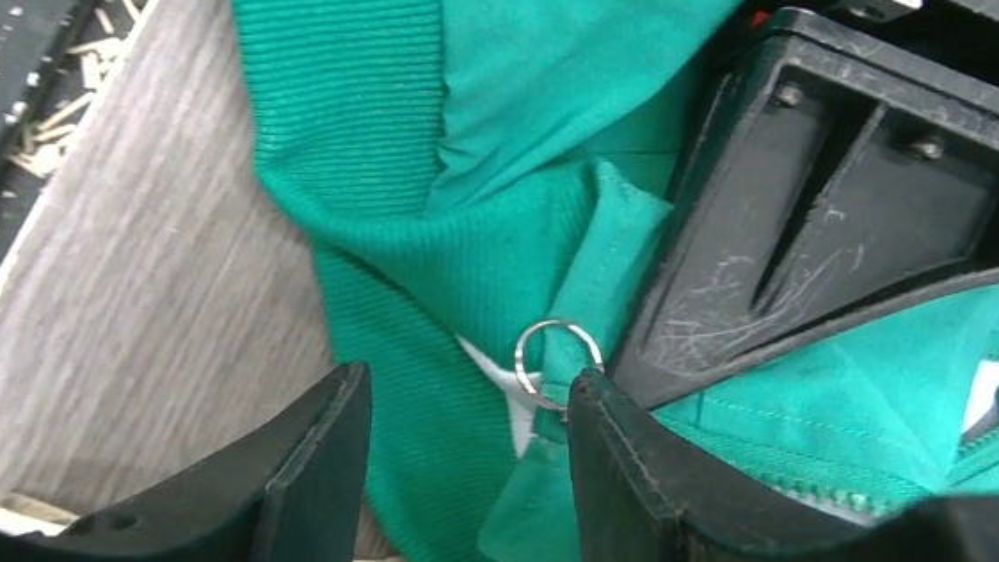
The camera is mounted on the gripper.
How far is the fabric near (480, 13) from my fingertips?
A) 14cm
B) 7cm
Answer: B
